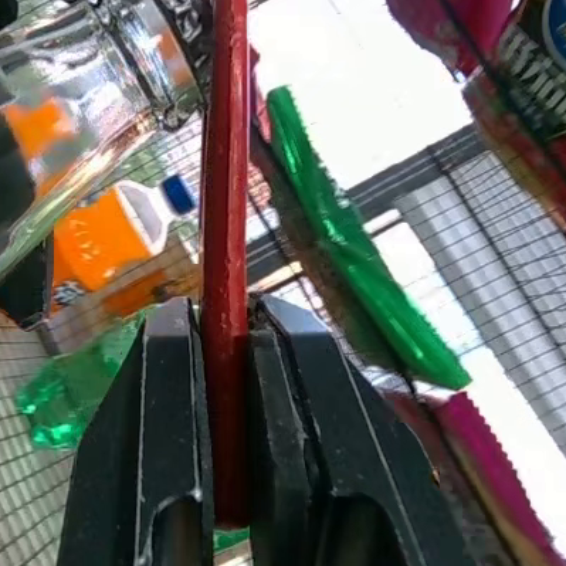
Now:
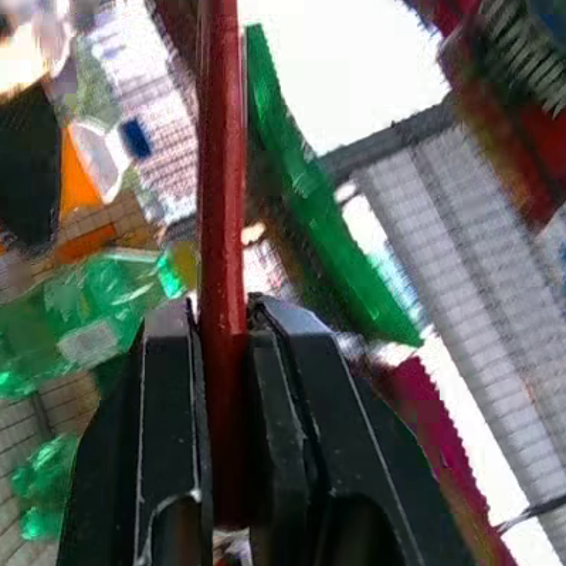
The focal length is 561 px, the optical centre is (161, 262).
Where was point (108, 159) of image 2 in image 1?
[152, 212]
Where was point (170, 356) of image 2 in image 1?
on the gripper
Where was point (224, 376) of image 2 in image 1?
on the gripper
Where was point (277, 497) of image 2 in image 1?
on the gripper
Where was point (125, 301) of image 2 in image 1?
hidden
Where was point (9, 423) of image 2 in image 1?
hidden
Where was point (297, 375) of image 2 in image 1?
on the gripper
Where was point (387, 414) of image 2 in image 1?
on the gripper
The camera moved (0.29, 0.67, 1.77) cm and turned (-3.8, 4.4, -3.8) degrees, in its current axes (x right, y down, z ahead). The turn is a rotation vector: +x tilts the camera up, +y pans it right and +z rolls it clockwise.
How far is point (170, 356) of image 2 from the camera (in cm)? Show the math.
In image 1: it moves with the camera, so can't triangulate
Depth by eye: about 7.3 cm
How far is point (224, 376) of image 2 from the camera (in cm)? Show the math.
In image 1: it moves with the camera, so can't triangulate
Depth by eye: about 7.6 cm
